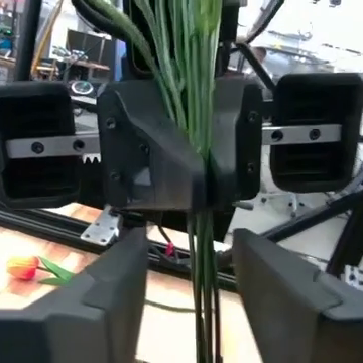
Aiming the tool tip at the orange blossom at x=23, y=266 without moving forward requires 0.211 m left and 0.217 m down.
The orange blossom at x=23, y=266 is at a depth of 0.470 m.
